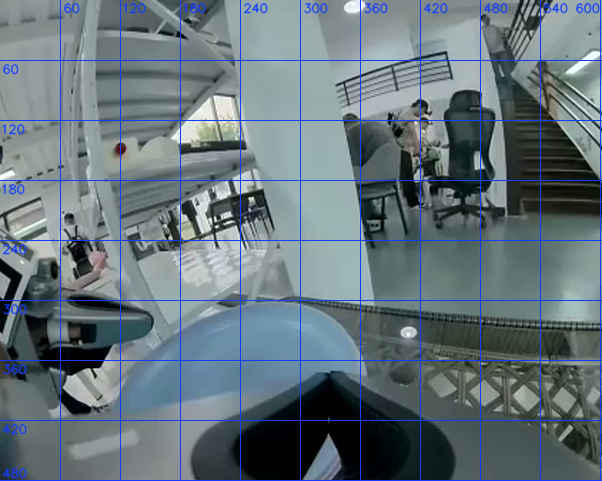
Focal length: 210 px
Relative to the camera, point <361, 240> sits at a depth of 80.7 centimeters.
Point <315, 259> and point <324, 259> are 2.8 centimeters apart.
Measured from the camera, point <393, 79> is 505.5 centimeters away.
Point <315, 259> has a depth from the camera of 69.9 centimeters.
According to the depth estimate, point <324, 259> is 69.8 centimeters from the camera.
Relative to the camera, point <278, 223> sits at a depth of 71.9 centimeters.
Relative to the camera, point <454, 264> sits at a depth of 110.2 centimeters.
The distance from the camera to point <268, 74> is 57.2 centimeters.
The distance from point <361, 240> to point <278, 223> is 32.2 centimeters.
